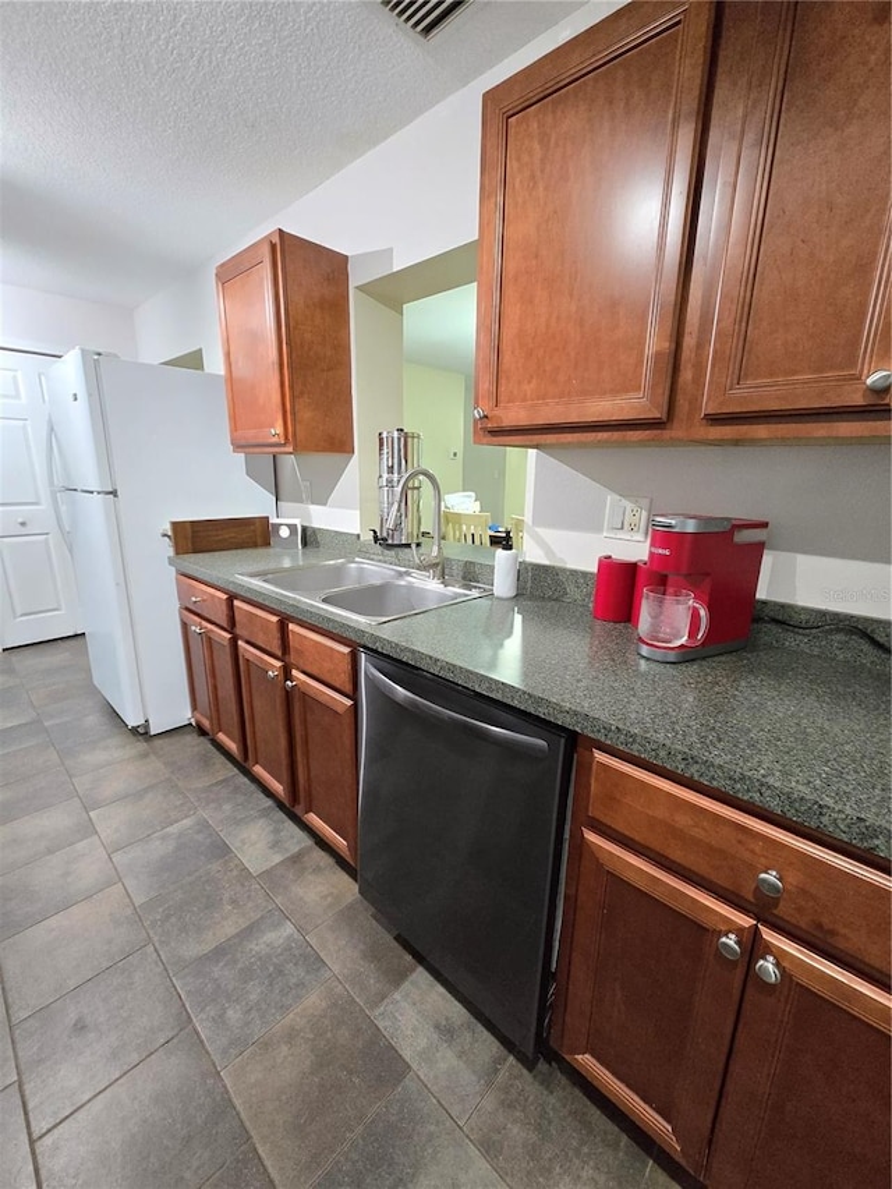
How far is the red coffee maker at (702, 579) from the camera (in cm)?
101.0
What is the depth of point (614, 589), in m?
1.28
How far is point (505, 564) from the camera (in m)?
1.51
